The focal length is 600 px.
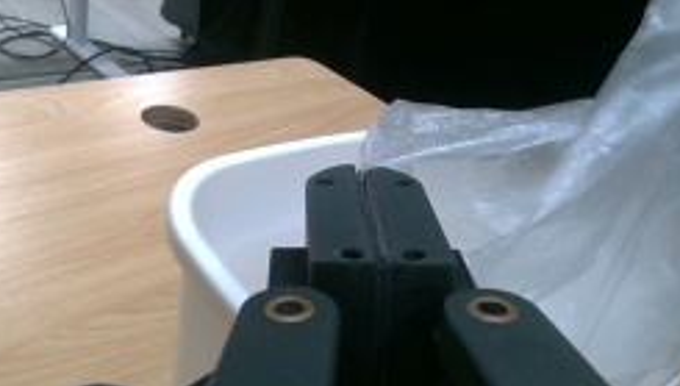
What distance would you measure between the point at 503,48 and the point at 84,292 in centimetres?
103.8

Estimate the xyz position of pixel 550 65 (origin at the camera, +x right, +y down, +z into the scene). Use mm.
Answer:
(380, -229, 1119)

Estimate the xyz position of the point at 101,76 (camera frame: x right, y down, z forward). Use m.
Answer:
(-0.728, -0.354, 1.838)

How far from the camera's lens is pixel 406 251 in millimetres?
89

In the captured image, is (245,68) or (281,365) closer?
(281,365)

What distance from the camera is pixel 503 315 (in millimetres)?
76

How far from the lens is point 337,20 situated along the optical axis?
1619 mm

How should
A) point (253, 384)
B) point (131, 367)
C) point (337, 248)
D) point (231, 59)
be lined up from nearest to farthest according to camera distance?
point (253, 384)
point (337, 248)
point (131, 367)
point (231, 59)

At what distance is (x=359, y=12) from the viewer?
1.55 m

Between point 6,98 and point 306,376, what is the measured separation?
0.50m

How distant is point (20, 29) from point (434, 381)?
7.370ft

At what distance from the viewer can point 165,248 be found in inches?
14.87

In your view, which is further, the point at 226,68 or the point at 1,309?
the point at 226,68

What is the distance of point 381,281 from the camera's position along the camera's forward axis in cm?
8.5

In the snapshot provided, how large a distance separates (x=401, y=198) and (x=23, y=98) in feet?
1.54

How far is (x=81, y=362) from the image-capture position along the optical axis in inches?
11.39

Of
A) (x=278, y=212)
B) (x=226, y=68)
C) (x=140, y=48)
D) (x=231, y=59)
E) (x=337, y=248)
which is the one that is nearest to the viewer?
(x=337, y=248)

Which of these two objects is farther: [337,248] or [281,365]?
[337,248]

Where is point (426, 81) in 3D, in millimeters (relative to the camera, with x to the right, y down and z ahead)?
(191, -247, 1378)

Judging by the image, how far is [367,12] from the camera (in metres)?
1.52

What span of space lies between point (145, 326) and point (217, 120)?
26.0 cm

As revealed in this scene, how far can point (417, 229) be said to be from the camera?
0.317ft

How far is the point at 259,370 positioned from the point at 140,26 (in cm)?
238.7
